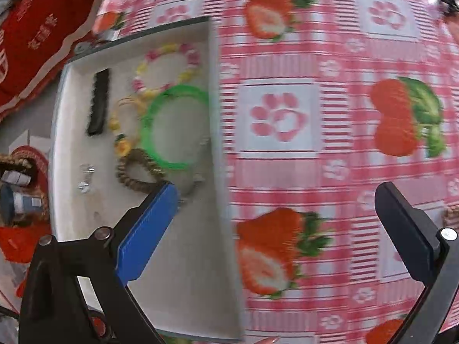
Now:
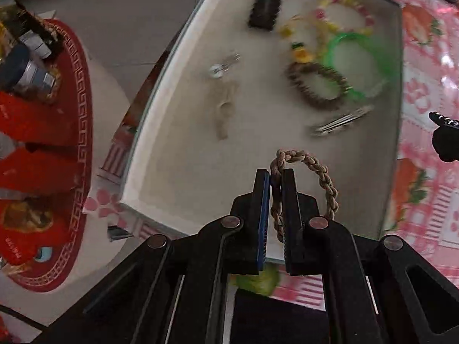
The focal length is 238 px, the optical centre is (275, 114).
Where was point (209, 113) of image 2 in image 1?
[92, 221]
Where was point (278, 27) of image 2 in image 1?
[107, 124]
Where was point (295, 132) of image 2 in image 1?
hidden
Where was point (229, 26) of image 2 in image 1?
[83, 139]
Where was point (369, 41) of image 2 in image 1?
[189, 86]
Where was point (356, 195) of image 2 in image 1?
[219, 267]
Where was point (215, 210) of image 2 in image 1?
hidden
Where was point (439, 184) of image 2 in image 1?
[348, 219]
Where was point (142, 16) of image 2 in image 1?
hidden
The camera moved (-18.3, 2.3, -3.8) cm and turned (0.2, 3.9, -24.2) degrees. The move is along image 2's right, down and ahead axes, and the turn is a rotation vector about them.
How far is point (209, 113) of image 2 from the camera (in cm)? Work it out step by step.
Same point in image 1: (92, 221)
Lens distortion: too large to triangulate
Depth ~ 20.6 cm
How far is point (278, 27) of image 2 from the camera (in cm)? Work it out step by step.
Same point in image 1: (107, 124)
Lens distortion: too large to triangulate
Depth ~ 23.9 cm
